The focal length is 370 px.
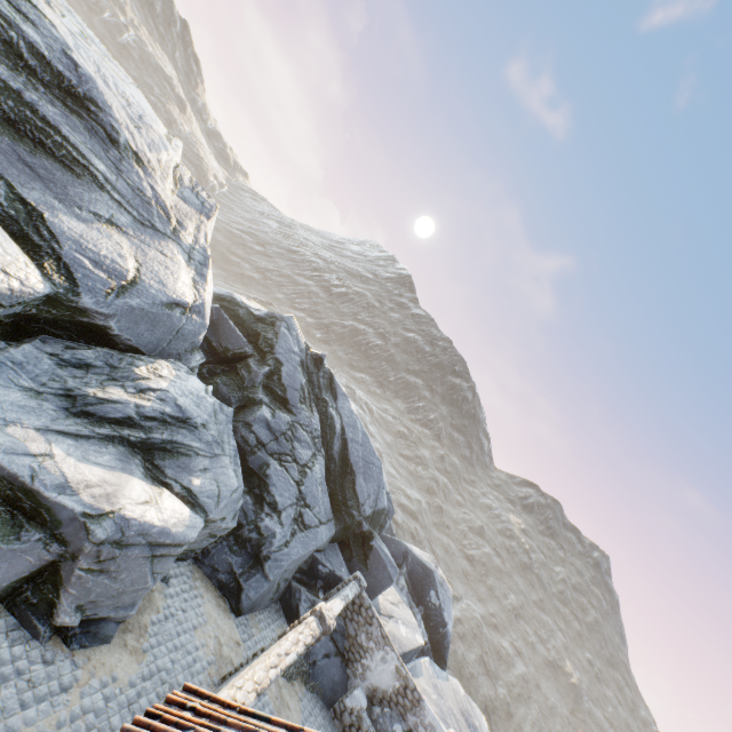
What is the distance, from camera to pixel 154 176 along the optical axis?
1271 centimetres

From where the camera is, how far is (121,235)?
10.5 meters

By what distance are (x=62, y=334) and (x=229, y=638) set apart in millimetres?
9912

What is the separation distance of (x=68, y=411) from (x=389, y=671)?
14754mm

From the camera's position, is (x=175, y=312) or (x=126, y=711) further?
(x=175, y=312)

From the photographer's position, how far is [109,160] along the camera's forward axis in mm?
10844

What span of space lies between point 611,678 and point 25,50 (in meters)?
111

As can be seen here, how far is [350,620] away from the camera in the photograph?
1506 cm

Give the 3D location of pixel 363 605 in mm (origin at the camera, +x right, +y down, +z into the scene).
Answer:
(-119, 9943, 15188)

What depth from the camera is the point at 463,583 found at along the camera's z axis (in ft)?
166

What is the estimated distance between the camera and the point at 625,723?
6444 cm

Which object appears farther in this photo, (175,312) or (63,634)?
(175,312)

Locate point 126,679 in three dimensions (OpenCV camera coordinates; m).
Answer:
(-4.97, 6.51, 7.59)

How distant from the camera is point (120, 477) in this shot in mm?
7949

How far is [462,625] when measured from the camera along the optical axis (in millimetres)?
41094

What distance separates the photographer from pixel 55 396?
8109mm

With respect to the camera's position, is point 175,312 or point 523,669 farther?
point 523,669

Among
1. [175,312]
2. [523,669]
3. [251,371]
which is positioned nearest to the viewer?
[175,312]

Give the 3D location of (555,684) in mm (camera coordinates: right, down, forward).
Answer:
(27314, 45963, 52812)

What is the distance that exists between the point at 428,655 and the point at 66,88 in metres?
27.8

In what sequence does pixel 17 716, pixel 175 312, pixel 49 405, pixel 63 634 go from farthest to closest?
pixel 175 312 > pixel 49 405 > pixel 63 634 > pixel 17 716

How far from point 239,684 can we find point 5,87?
13.6m

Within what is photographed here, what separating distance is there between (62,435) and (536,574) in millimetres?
89834
